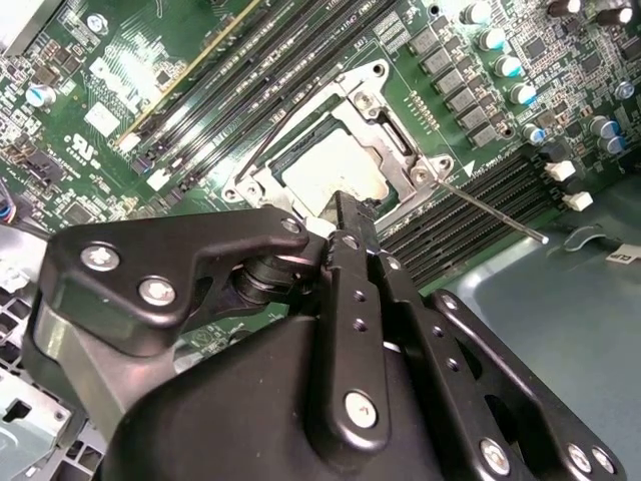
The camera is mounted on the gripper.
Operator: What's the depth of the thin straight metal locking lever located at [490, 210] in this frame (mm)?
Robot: 203 mm.
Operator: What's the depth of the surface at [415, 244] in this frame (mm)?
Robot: 215 mm.
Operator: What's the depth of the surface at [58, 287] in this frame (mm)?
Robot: 68 mm.
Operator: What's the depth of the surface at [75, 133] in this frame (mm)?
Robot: 193 mm.
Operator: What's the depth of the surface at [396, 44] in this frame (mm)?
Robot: 172 mm.
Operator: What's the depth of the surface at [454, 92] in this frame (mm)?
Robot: 179 mm.
